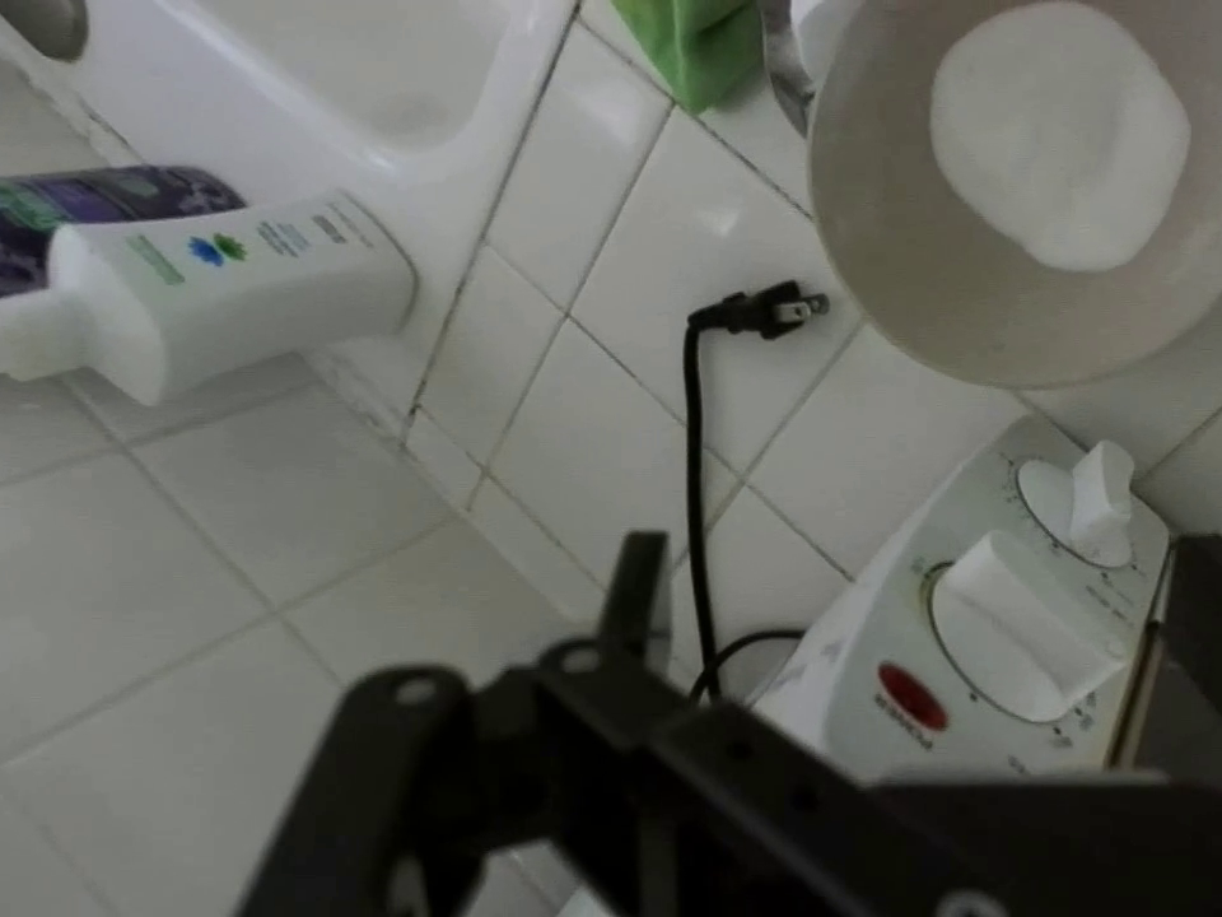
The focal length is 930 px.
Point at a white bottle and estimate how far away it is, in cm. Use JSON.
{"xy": [180, 297], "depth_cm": 37.1}
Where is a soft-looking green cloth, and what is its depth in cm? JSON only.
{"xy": [712, 46], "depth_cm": 32.4}
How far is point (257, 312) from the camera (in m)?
0.400
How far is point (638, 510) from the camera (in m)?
0.446
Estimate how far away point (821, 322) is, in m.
0.364
